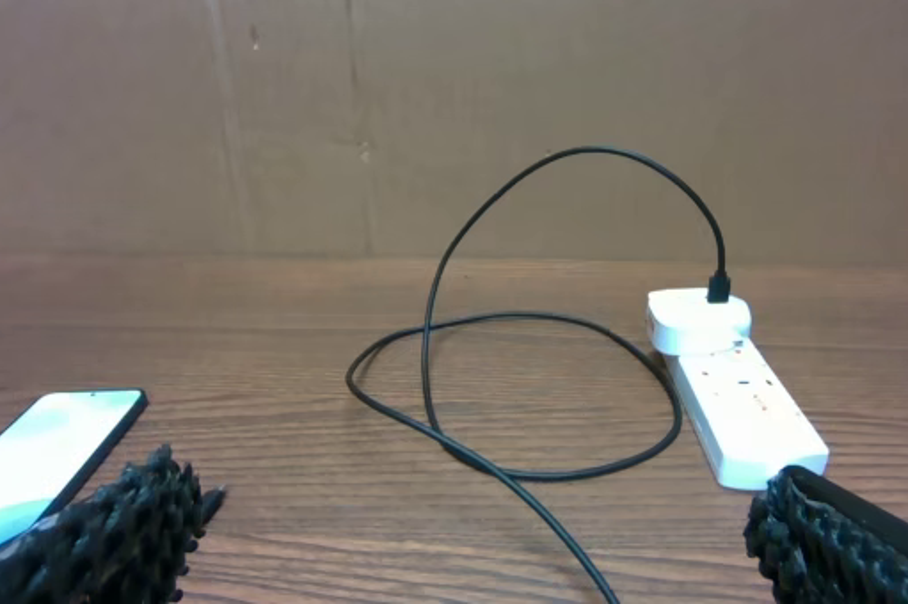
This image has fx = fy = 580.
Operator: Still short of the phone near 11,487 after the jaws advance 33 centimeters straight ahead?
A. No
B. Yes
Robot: A
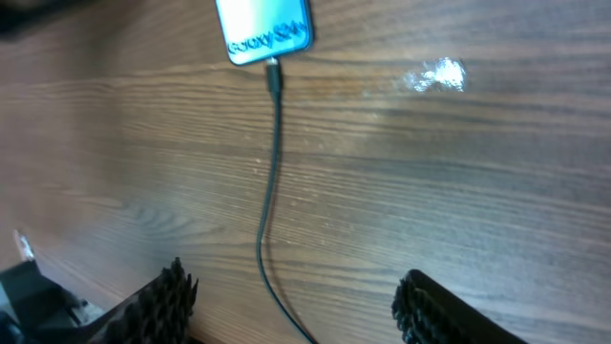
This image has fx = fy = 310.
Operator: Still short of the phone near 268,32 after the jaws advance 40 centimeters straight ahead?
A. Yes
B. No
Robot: B
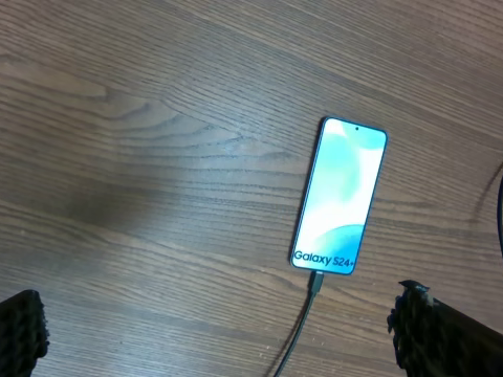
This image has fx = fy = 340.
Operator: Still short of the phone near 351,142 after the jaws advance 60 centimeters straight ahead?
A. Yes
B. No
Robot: B
